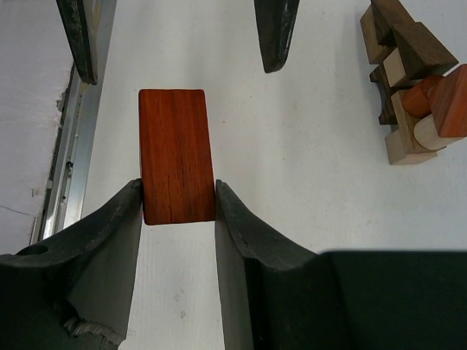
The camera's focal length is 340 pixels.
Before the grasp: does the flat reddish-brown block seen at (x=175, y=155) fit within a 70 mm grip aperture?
yes
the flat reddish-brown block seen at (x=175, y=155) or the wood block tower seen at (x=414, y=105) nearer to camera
flat reddish-brown block
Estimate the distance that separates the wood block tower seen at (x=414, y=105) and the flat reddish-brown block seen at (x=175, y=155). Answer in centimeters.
25.9
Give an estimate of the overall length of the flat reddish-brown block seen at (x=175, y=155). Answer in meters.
0.059
